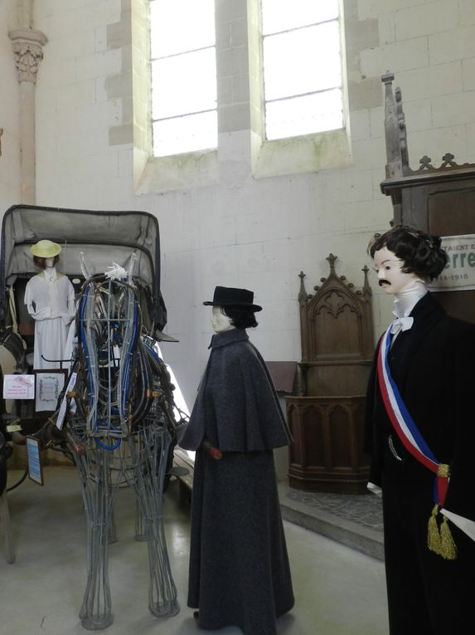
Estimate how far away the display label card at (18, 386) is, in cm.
391.2
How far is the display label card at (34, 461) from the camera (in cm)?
313.5
